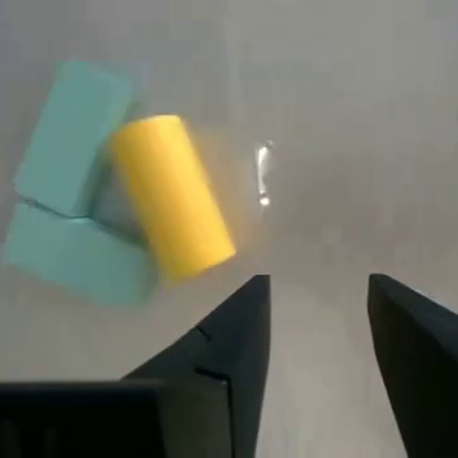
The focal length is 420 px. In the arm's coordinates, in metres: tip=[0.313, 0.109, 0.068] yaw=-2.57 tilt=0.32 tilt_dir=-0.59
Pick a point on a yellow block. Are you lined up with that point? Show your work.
Yellow block: pixel (158, 163)
Spot straight below the gripper: (336, 254)
Gap right in the image ≈ -0.069 m
Gap up in the image ≈ 0.039 m
Image right, in the arm's axes = (cos(yaw), sin(yaw)) = (cos(-2.57), sin(-2.57)) = (-0.841, -0.541)
Image up, in the arm's axes = (-sin(yaw), cos(yaw)) = (0.541, -0.841)
Move = gap right · image right + gap up · image up = -0.069 · (-0.841, -0.541) + 0.039 · (0.541, -0.841) = (0.079, 0.005) m
New position = tip + move = (0.313, 0.109) + (0.079, 0.005) = (0.392, 0.114) m
Distance to move = √(0.079² + 0.005²) = 0.079 m
Lined up (within 0.02 m)? 0.079 ≥ 0.02, so no
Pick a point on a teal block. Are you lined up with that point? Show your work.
Teal block: pixel (61, 169)
Spot straight below the gripper: (336, 254)
Gap right in the image ≈ -0.123 m
Gap up in the image ≈ 0.038 m
Image right, in the arm's axes = (cos(yaw), sin(yaw)) = (cos(-2.57), sin(-2.57)) = (-0.841, -0.541)
Image up, in the arm's axes = (-sin(yaw), cos(yaw)) = (0.541, -0.841)
Move = gap right · image right + gap up · image up = -0.123 · (-0.841, -0.541) + 0.038 · (0.541, -0.841) = (0.124, 0.035) m
New position = tip + move = (0.313, 0.109) + (0.124, 0.035) = (0.437, 0.144) m
Distance to move = √(0.124² + 0.035²) = 0.129 m
Lined up (within 0.02 m)? 0.129 ≥ 0.02, so no
